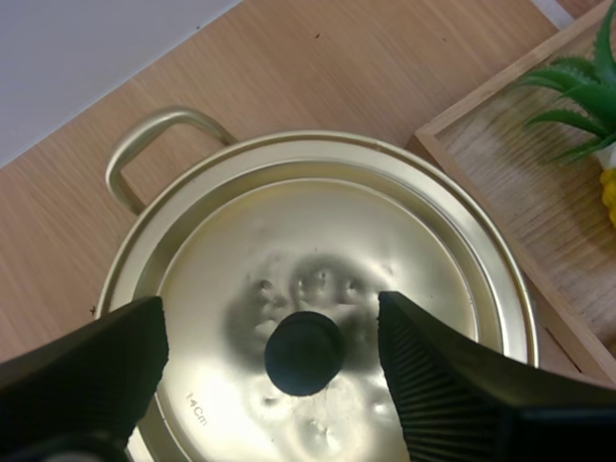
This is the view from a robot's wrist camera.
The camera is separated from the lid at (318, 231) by 154 millimeters.
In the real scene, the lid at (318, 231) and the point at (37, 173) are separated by 210 millimeters, point to point.
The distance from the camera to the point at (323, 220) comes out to 155 millimeters.
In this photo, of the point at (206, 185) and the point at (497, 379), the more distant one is the point at (206, 185).
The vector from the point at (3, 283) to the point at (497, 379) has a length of 288 millimeters.
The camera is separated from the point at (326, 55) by 245 millimeters.
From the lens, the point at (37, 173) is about 245 millimeters away.
